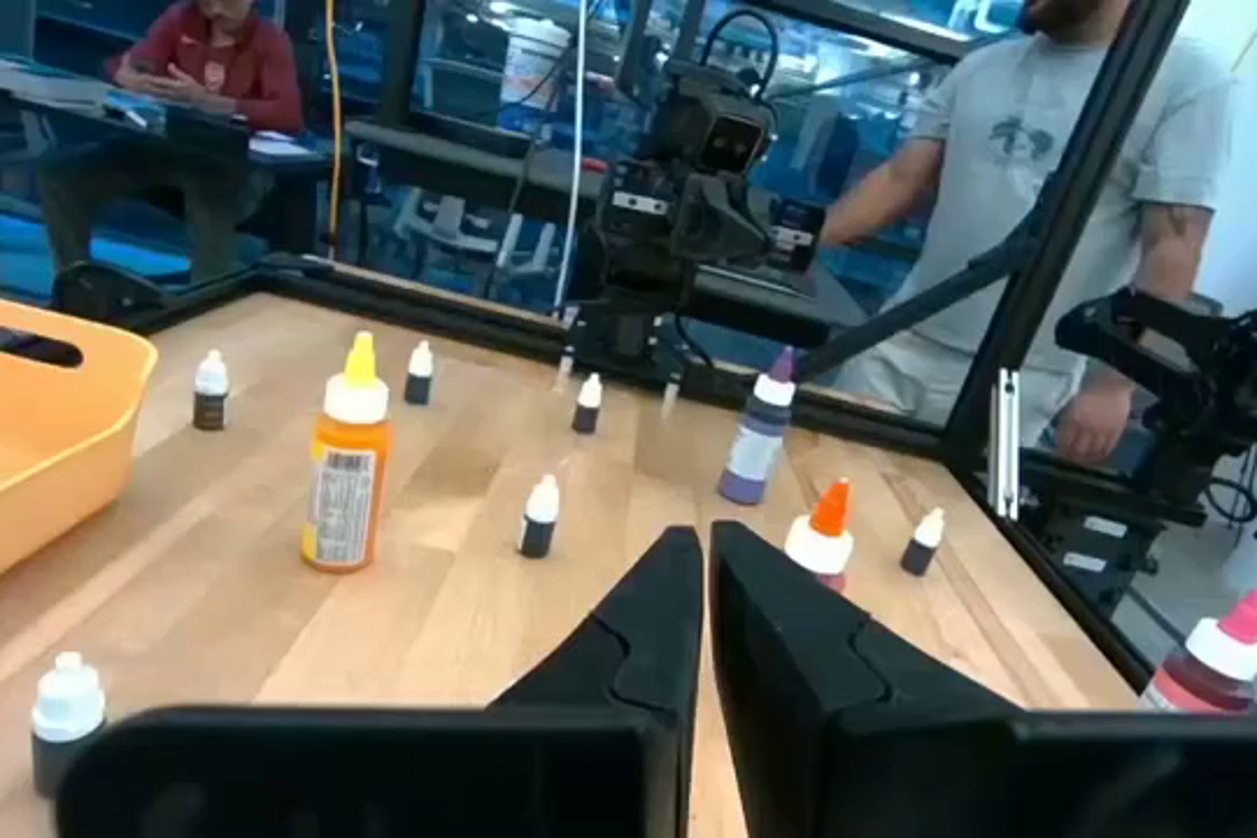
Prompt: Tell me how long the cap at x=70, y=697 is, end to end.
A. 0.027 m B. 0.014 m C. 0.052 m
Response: A. 0.027 m

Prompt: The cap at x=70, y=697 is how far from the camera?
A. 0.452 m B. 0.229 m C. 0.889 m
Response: B. 0.229 m

